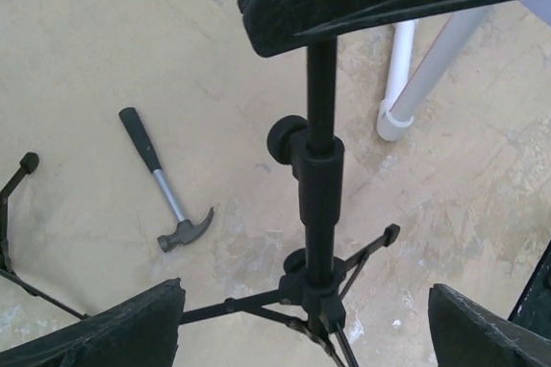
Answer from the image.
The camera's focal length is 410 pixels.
Turn this photo 90° to the right: does the hammer seen at (187, 232) end up above or below the white pipe seen at (464, 20)?
Above

Which of the white pipe seen at (464, 20) or the hammer seen at (187, 232) sits with a smaller gap to the image's upper border?
The white pipe

